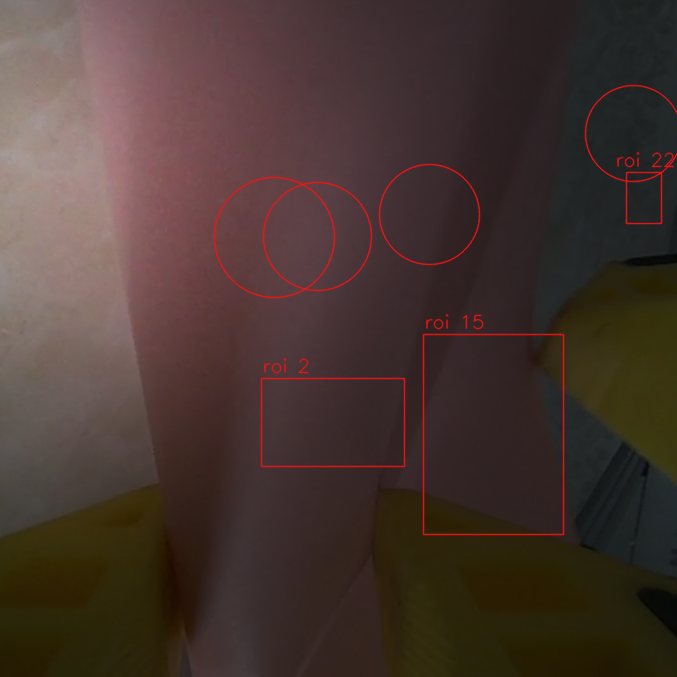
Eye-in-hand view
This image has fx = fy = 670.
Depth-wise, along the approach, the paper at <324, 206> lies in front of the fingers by 2.5 inches.
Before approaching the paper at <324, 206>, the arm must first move 0.3 inches to the right and 0.9 inches up.
